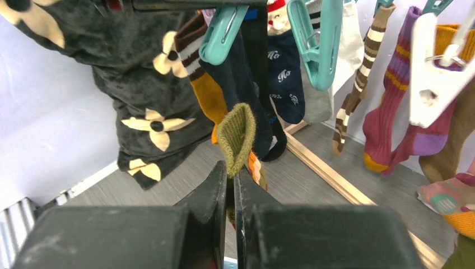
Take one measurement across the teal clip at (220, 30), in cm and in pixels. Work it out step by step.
Real size ≈ 1.8 cm
Opposite edges: (208, 25), (234, 37)
Apparent size = sqrt((234 - 208)^2 + (37 - 25)^2) = 29 px
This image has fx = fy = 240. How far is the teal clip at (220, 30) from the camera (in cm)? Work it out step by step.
Depth = focal length * real size / apparent size = 240 * 1.8 / 29 = 14.9 cm
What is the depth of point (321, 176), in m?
0.569
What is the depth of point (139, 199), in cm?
58.3
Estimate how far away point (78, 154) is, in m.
0.655
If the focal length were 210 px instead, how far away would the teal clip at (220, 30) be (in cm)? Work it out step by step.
Depth = focal length * real size / apparent size = 210 * 1.8 / 29 = 13.0 cm
